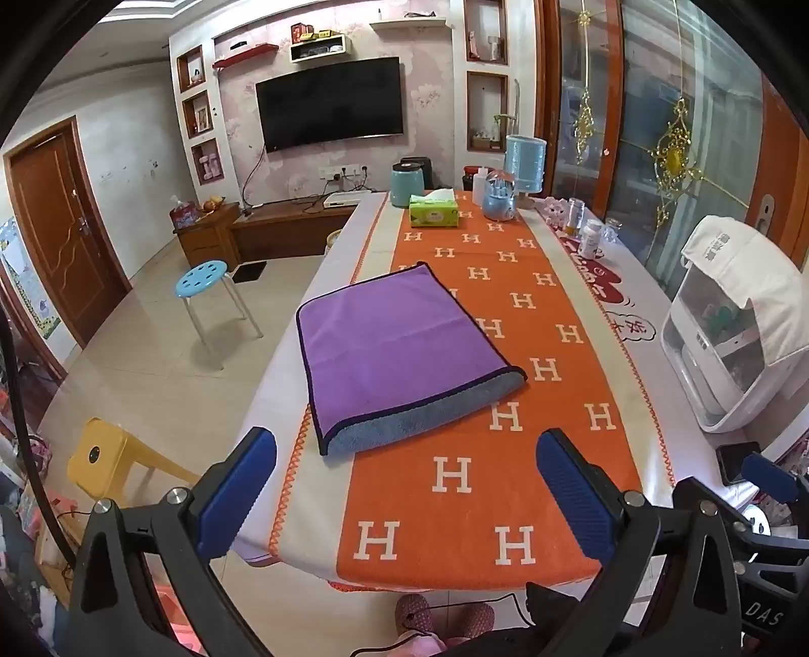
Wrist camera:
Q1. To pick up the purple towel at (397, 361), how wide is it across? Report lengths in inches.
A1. approx. 11 inches

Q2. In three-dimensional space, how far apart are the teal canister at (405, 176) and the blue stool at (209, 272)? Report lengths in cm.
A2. approx. 110 centimeters

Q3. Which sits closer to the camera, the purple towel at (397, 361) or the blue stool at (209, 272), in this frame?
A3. the purple towel

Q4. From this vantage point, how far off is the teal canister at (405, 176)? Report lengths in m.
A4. approx. 0.87 meters

